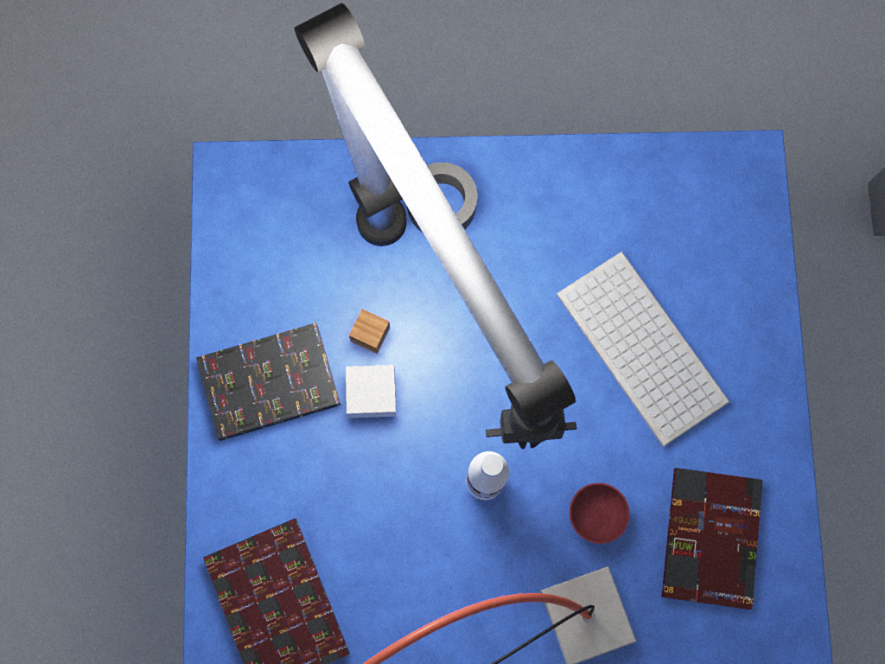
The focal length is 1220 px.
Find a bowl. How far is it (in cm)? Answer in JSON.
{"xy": [599, 513], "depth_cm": 192.9}
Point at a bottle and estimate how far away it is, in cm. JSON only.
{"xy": [487, 475], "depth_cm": 173.8}
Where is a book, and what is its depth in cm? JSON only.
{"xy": [268, 381], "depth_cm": 194.7}
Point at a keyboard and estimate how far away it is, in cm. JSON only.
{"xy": [642, 348], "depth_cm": 197.4}
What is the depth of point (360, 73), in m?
1.54
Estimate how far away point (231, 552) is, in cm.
189.4
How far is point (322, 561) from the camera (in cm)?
191.1
